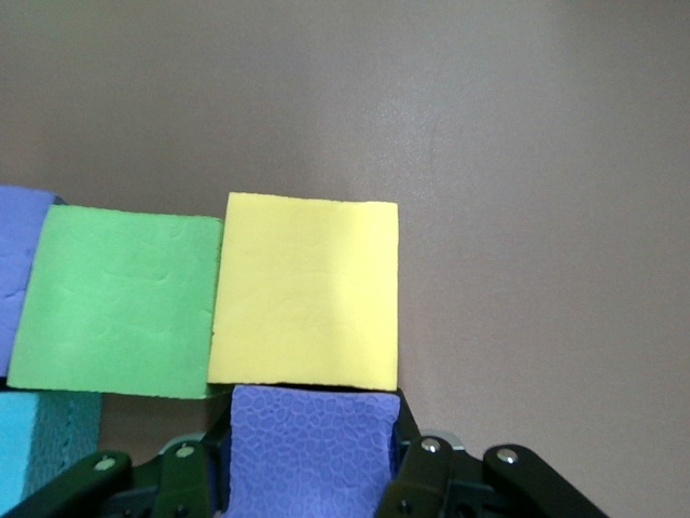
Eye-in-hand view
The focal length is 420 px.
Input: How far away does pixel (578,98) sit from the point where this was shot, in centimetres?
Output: The depth is 23.3 centimetres.
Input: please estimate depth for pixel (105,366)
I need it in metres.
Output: I'd say 0.124 metres.
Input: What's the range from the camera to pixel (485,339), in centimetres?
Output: Somewhere near 19.6 centimetres.
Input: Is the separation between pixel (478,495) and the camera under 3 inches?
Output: no
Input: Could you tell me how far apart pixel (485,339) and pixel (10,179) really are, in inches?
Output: It comes to 9.6 inches.
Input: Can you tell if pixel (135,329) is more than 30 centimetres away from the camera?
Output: no
